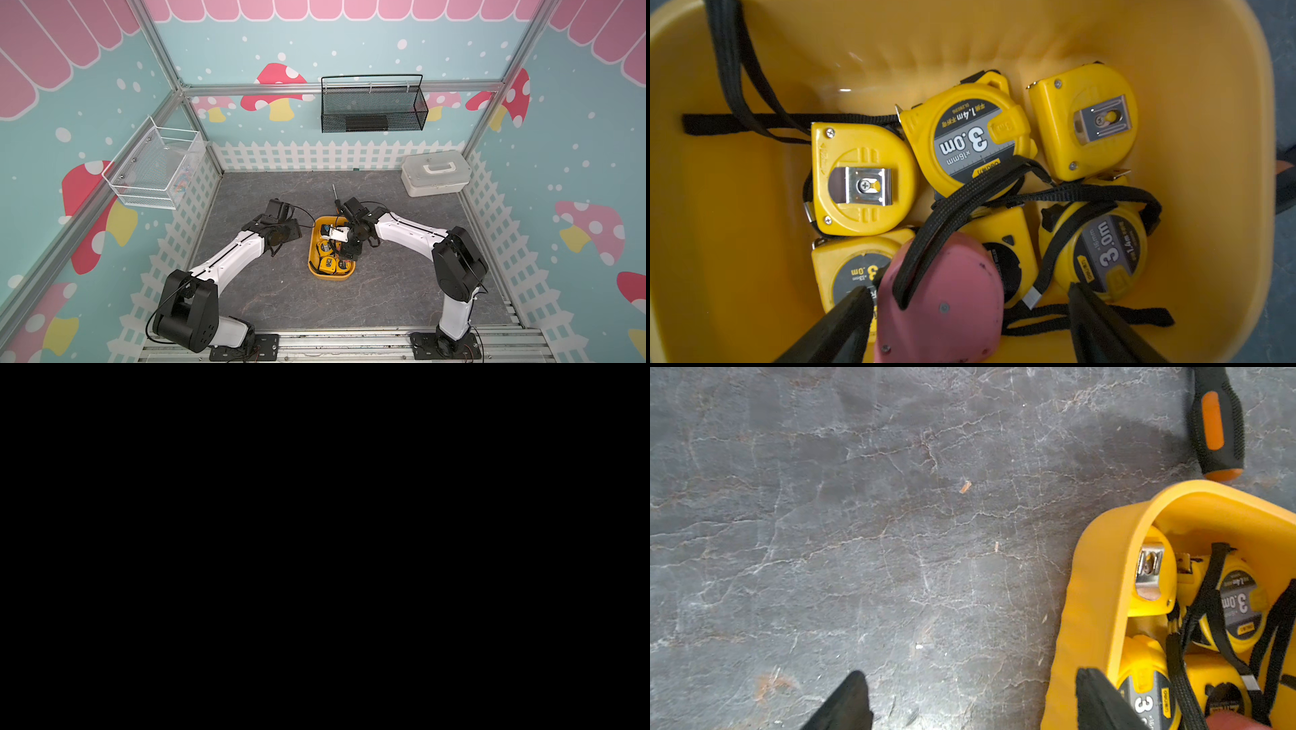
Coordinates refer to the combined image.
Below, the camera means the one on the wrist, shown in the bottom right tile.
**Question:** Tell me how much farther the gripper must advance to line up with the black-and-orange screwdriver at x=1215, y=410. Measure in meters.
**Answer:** 0.17 m

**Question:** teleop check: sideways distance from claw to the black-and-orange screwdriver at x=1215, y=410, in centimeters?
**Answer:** right by 17 cm

